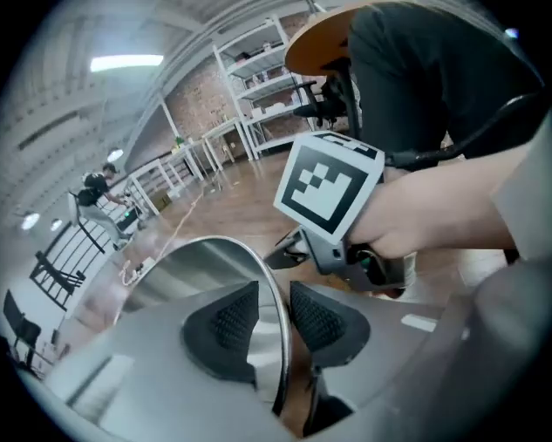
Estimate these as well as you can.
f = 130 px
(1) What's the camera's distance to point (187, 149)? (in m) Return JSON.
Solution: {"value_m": 2.056}
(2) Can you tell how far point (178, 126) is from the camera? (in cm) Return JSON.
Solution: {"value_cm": 245.9}
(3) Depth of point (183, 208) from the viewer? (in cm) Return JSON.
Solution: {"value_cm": 134.8}
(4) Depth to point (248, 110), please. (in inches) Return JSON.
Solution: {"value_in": 78.5}
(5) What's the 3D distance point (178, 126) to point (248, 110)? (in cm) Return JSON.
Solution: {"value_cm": 207.8}
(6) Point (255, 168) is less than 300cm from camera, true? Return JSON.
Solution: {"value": true}
